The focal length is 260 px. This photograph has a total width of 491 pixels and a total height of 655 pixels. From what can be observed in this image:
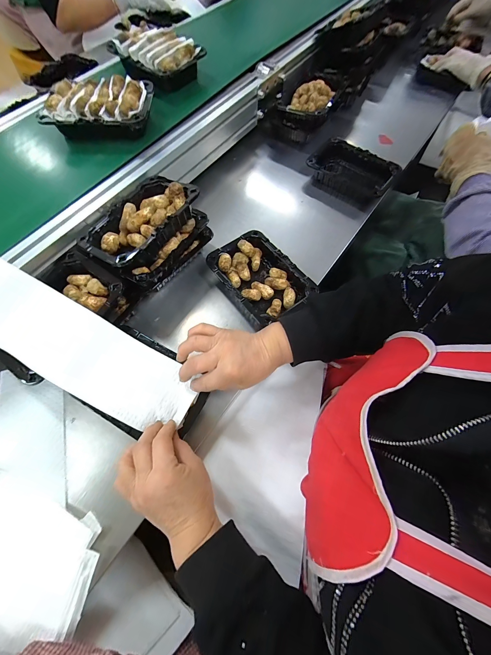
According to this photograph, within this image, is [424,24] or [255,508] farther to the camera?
[424,24]

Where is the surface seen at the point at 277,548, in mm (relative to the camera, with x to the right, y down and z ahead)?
(42, 292, 342)

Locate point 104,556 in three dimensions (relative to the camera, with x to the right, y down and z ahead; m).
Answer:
(-0.183, 0.297, 0.336)

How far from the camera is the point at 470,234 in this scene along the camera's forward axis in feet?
1.429

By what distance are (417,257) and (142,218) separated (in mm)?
583

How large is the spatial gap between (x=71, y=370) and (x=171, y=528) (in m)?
0.236

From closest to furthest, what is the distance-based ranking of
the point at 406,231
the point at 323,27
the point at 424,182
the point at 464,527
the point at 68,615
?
the point at 464,527, the point at 68,615, the point at 406,231, the point at 323,27, the point at 424,182

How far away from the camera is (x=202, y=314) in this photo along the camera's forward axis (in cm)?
47.1

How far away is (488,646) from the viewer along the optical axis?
0.368ft

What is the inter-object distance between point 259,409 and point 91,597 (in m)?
0.347

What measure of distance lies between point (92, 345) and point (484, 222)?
2.109ft

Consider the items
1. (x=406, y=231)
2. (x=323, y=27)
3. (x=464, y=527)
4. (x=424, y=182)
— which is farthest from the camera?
(x=424, y=182)

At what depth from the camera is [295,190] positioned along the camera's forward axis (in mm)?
616

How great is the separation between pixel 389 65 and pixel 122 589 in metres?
1.411

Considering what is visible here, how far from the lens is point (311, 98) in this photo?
2.100ft

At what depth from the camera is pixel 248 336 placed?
1.168 feet

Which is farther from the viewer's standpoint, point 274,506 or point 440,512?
point 274,506

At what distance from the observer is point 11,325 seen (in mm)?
366

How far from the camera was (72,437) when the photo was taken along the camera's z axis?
0.390 m

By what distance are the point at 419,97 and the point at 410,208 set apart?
0.483 meters

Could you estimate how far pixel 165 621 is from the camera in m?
0.358

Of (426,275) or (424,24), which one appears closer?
(426,275)

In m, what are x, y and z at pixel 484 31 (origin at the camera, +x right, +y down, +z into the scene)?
(0.787, -0.974, 0.852)
